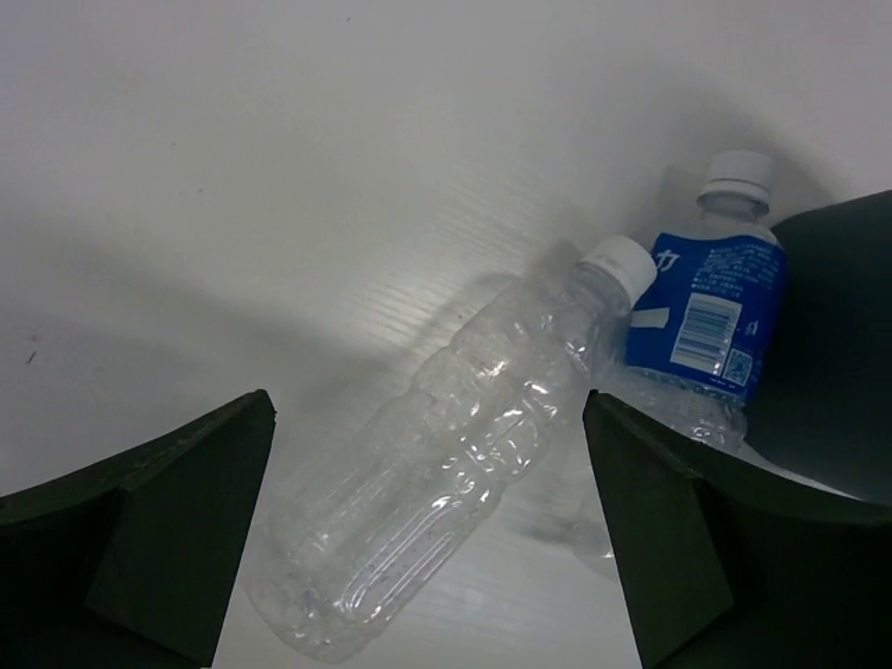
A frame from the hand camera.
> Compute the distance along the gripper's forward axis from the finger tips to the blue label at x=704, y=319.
Something like 75 mm.
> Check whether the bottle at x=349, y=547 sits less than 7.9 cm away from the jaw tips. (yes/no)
No
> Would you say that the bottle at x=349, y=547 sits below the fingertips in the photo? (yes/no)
Yes.
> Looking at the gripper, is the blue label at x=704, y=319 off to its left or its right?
Hmm, right.
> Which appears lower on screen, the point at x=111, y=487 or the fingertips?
In the 2D image, the point at x=111, y=487 appears lower than the fingertips.
